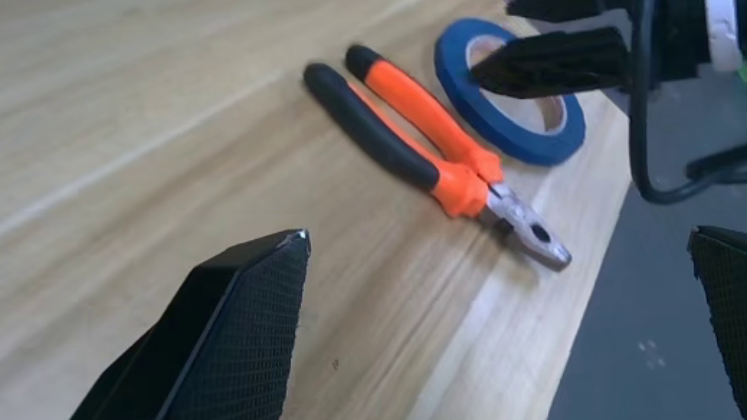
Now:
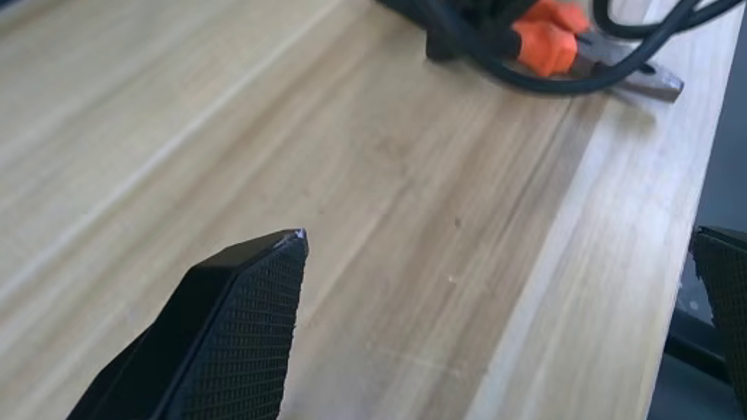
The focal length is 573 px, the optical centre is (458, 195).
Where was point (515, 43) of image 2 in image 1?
[432, 177]
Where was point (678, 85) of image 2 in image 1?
[566, 258]
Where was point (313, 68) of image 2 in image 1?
[222, 153]
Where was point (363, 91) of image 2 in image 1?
[270, 192]
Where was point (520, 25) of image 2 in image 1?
[440, 161]
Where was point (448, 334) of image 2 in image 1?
out of view
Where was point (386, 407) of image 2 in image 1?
out of view
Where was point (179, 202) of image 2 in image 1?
[24, 286]
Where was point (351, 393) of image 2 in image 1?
out of view
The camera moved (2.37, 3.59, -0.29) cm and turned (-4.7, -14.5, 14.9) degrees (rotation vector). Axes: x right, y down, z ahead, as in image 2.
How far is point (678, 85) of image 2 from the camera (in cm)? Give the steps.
Match in image 1: (566, 258)
Lens distortion: small
With the camera's turn undone = (566, 258) rotated by (4.7, 14.5, -14.9) degrees = (733, 162)
Disparity in y = 162 - 85 = 77 px
Pixels from centre = 162 - 195 = -33 px
Depth = (focal length × move down - pixels from centre × move ahead) / disparity = (573 × 3.59 - (-33) × (-0.29)) / 77 = (2057.07 - 9.57) / 77 = 2047.5 / 77 = 26.6 cm
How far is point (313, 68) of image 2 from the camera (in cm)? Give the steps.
Match in image 1: (222, 153)
Lens distortion: small
With the camera's turn undone = (222, 153) rotated by (4.7, 14.5, -14.9) degrees = (368, 151)
Disparity in y = 151 - 68 = 83 px
Pixels from centre = 151 - 195 = -44 px
Depth = (focal length × move down - pixels from centre × move ahead) / disparity = (573 × 3.59 - (-44) × (-0.29)) / 83 = (2057.07 - 12.76) / 83 = 2044.31 / 83 = 24.6 cm
